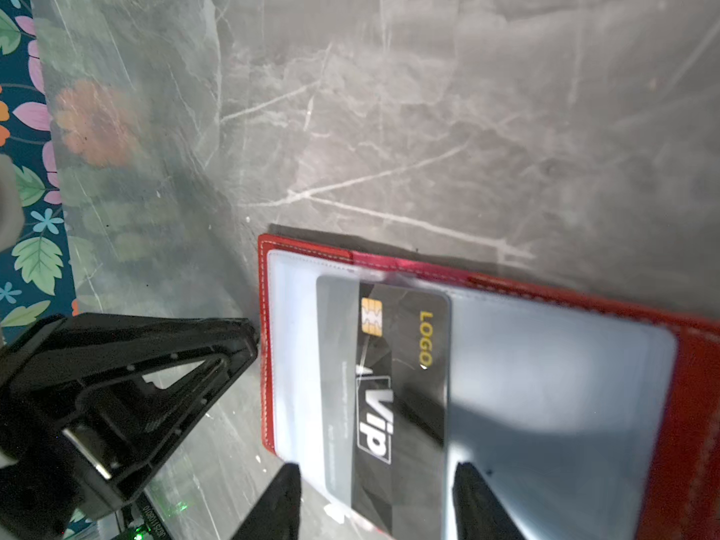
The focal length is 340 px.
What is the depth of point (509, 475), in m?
0.096
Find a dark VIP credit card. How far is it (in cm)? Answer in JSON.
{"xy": [390, 448], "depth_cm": 12.1}
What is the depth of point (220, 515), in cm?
25.2
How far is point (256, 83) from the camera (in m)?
0.143
